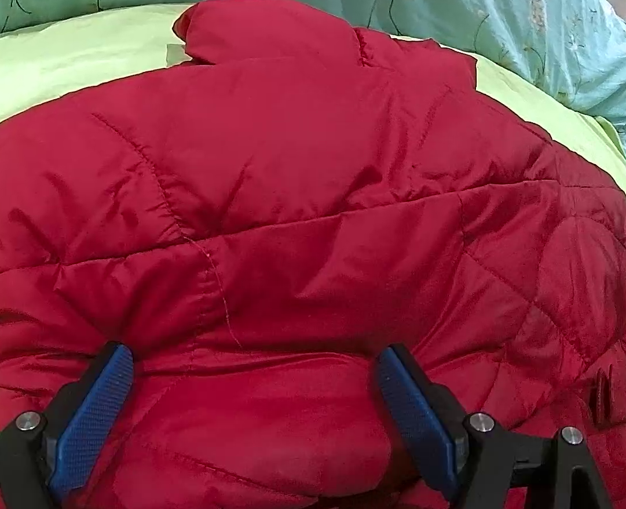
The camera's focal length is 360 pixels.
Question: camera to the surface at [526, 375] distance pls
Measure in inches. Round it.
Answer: 5 inches

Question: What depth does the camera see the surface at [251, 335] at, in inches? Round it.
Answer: 4 inches

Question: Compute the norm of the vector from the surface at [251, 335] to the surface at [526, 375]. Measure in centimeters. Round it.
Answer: 11 centimeters

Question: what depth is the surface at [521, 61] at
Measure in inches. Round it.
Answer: 19 inches

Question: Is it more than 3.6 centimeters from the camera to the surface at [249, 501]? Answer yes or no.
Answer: yes

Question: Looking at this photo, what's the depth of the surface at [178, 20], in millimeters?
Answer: 209 millimeters

